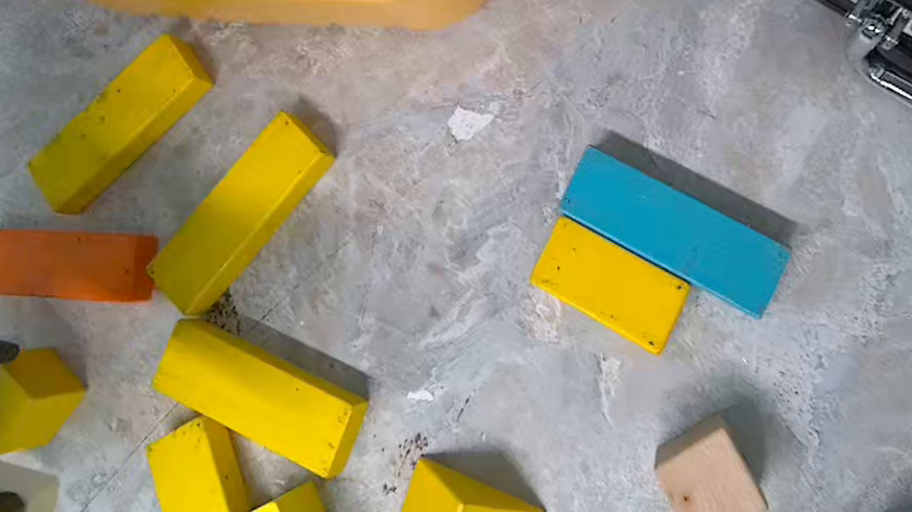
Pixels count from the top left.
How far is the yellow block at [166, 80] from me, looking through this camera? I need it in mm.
approx. 328 mm

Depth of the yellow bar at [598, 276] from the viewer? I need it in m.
approx. 0.285 m

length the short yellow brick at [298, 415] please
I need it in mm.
approx. 92 mm

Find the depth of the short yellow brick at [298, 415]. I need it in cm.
approx. 29.2 cm

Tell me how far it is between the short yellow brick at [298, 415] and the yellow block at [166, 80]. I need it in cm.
approx. 15.7 cm

